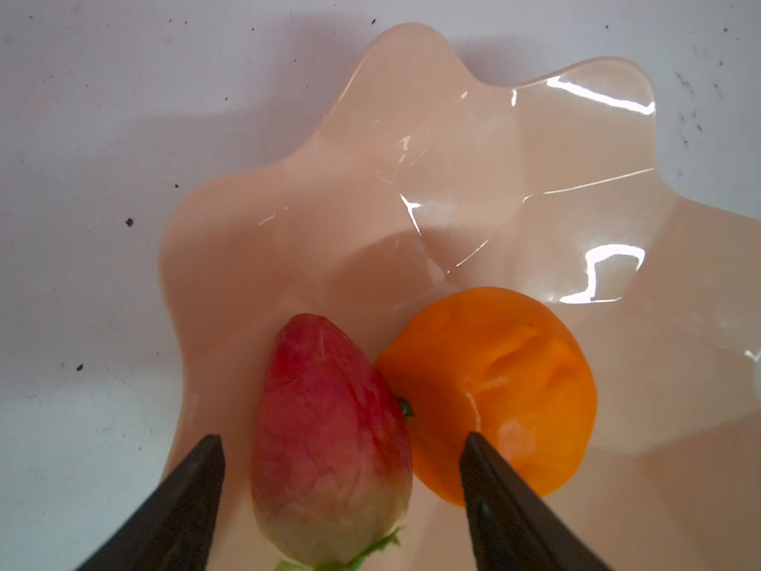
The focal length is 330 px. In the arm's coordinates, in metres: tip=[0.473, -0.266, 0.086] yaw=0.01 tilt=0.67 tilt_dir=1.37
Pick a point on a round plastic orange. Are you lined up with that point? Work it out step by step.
Round plastic orange: at (484, 363)
Spot straight below the gripper: (332, 457)
Offset right in the picture: about 0.048 m
Offset up in the picture: about 0.024 m
Picture right, in the arm's axes = (cos(yaw), sin(yaw)) = (cos(0.01), sin(0.01)) = (1.000, 0.010)
Picture up, in the arm's axes = (-sin(yaw), cos(yaw)) = (-0.010, 1.000)
Move = offset right * picture right + offset up * picture up = 0.048 * (1.000, 0.010) + 0.024 * (-0.010, 1.000) = (0.048, 0.024) m
Target = tip + move = (0.473, -0.266) + (0.048, 0.024) = (0.521, -0.242) m
Distance to move = sqrt(0.048^2 + 0.024^2) = 0.054 m
Lined up (within 0.02 m)? 0.054 >= 0.02, so no
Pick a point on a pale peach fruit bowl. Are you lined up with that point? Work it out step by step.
Pale peach fruit bowl: at (451, 182)
Spot straight below the gripper: (332, 457)
Offset right in the picture: about 0.064 m
Offset up in the picture: about 0.098 m
Picture right, in the arm's axes = (cos(yaw), sin(yaw)) = (cos(0.01), sin(0.01)) = (1.000, 0.010)
Picture up, in the arm's axes = (-sin(yaw), cos(yaw)) = (-0.010, 1.000)
Move = offset right * picture right + offset up * picture up = 0.064 * (1.000, 0.010) + 0.098 * (-0.010, 1.000) = (0.063, 0.099) m
Target = tip + move = (0.473, -0.266) + (0.063, 0.099) = (0.536, -0.167) m
Distance to move = sqrt(0.063^2 + 0.099^2) = 0.117 m
Lined up (within 0.02 m)? 0.117 >= 0.02, so no
